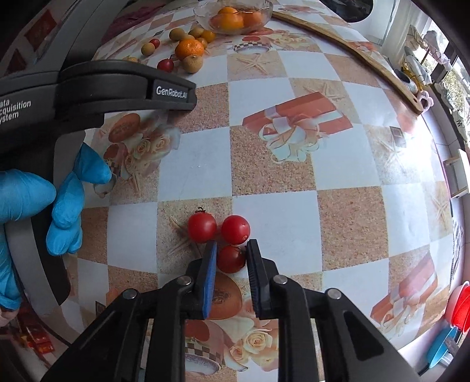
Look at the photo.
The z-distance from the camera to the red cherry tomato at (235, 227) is 4.6 in.
